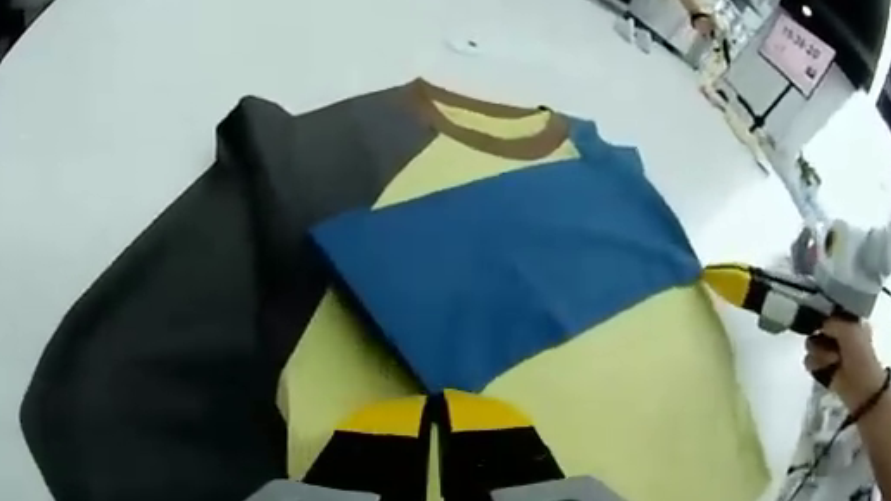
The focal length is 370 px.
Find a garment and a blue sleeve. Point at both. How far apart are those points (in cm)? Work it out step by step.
Garment: at (608, 403), depth ~ 16.7 cm
Blue sleeve: at (503, 268), depth ~ 17.9 cm
Difference in the image plane ~ 9.8 cm
Depth difference = 17.9 - 16.7 = 1.2 cm
Distance = sqrt(difference in the image plane**2 + depth difference**2) = sqrt(9.8**2 + 1.2**2) = 9.9 cm
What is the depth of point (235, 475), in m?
0.094
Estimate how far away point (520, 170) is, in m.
0.232
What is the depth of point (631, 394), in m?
0.175
